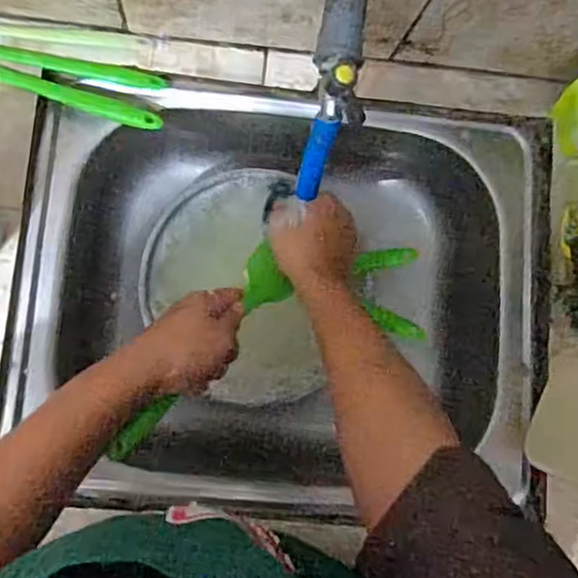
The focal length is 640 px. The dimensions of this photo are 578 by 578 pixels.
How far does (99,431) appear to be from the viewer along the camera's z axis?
43.2 cm

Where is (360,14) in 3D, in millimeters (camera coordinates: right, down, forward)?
(47, -184, 419)

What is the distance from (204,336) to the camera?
49.4 cm

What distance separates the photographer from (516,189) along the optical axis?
0.654 metres

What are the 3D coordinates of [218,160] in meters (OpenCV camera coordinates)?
(-0.081, -0.147, 0.710)

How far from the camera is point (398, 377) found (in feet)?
1.571

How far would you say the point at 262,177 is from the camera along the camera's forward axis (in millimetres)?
686

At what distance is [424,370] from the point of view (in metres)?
0.701

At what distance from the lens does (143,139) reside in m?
0.680

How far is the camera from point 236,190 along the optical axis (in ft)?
2.242

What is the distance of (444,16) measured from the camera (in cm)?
52.1

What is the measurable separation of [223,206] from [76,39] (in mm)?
220

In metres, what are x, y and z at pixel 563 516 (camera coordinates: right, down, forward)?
(0.246, 0.202, 0.615)
